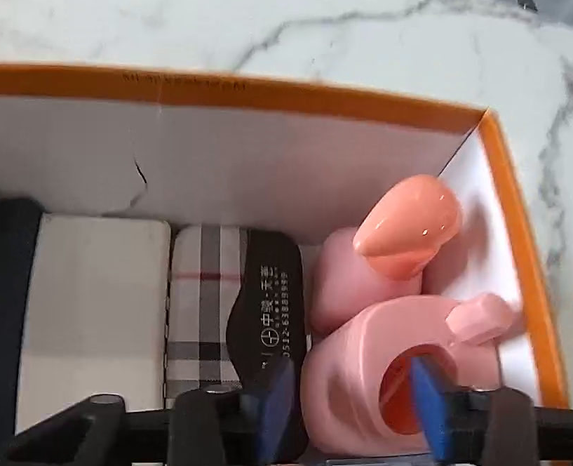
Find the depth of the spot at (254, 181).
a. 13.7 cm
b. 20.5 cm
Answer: b
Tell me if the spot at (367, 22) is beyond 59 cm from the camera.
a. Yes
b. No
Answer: b
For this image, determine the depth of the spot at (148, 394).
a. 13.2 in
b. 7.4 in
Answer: b
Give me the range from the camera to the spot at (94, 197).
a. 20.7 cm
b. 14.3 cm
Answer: a
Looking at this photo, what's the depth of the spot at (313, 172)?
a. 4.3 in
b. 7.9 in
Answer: b
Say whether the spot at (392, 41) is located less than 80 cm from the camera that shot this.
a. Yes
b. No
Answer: a
